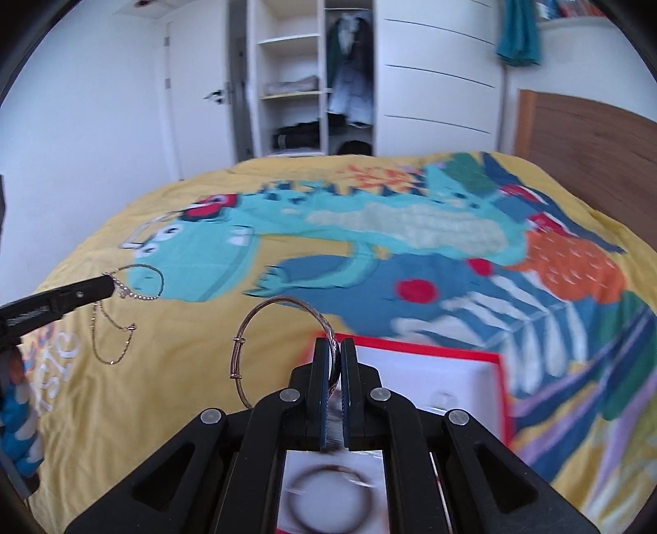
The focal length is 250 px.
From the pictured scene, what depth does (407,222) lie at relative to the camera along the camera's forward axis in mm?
508

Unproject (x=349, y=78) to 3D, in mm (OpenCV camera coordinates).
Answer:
(81, -1088, 1044)

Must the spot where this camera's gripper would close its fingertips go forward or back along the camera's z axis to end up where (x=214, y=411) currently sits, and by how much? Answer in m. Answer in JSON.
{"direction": "back", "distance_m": 0.063}

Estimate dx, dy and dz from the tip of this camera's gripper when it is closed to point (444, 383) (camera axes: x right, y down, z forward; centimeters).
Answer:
(11.8, 7.6, 11.1)

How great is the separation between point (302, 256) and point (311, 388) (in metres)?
0.360

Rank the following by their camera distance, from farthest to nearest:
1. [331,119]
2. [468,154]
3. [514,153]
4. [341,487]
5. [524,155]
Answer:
[331,119], [514,153], [524,155], [468,154], [341,487]

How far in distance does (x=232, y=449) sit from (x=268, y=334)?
0.817 ft

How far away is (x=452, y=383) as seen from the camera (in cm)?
24.0

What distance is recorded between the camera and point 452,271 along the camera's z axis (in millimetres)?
381

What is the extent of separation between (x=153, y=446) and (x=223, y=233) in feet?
1.449

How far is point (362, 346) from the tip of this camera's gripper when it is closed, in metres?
0.136

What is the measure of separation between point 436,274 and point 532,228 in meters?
0.313

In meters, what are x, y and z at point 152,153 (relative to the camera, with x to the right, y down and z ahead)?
(-1.599, -1.120, 1.589)

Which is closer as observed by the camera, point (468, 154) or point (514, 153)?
point (468, 154)

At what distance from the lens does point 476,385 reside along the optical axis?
0.760 ft

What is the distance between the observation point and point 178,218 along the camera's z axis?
608 millimetres

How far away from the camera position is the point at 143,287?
37.8 centimetres

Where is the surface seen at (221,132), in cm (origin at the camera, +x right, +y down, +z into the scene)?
(-79.4, -103.8, 142.5)

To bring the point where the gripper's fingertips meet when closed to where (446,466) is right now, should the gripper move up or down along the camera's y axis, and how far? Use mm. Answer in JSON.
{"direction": "down", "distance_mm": 19}

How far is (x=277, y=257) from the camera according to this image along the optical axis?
1.420 feet

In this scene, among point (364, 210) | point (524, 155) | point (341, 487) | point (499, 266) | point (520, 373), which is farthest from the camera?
point (524, 155)

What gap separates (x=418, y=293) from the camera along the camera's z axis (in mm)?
353

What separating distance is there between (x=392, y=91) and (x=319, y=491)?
147.7 cm

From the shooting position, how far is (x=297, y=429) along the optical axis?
6.7 centimetres

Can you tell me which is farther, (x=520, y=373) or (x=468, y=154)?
(x=468, y=154)

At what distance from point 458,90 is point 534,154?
1.782 feet
